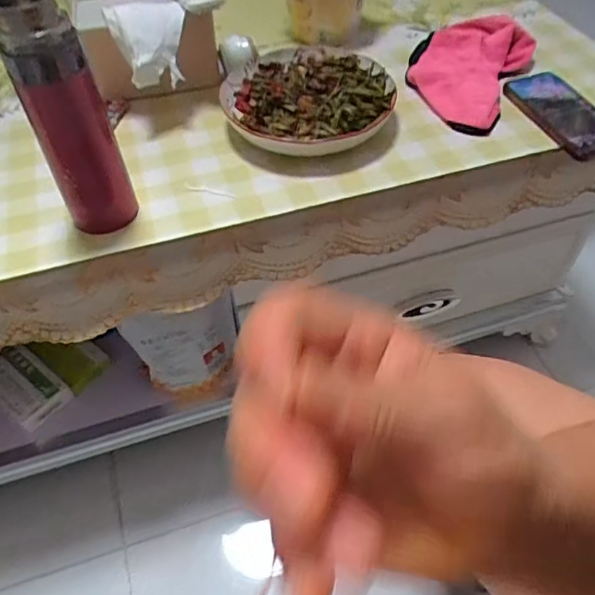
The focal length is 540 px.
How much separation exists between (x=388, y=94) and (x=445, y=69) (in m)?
0.185

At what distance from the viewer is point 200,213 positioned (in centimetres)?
57.9

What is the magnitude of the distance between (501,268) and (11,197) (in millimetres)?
712

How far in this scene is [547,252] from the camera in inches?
32.81

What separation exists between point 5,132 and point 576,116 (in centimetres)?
72.2

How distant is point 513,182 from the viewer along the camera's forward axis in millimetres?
677

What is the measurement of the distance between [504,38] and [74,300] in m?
0.757

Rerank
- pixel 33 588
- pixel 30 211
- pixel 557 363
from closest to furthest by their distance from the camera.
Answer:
pixel 30 211
pixel 33 588
pixel 557 363

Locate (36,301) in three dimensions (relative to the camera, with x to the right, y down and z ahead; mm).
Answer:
(-266, 4, 549)

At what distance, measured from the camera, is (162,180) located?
61.1cm

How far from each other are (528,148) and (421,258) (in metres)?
0.198

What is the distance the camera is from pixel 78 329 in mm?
585

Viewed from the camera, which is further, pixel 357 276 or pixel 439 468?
pixel 357 276

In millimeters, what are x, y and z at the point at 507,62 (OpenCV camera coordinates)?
(309, -345, 791)

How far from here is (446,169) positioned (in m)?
0.626

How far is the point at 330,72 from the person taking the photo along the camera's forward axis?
70.6 cm

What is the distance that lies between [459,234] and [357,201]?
0.696 feet

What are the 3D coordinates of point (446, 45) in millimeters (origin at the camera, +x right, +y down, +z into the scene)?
(231, -389, 830)

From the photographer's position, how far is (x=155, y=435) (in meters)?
0.880

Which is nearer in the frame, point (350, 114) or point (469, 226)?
point (350, 114)

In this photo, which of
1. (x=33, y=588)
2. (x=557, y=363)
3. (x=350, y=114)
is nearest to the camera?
(x=350, y=114)

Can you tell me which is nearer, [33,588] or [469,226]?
[469,226]

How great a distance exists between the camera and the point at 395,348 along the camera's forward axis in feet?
0.587
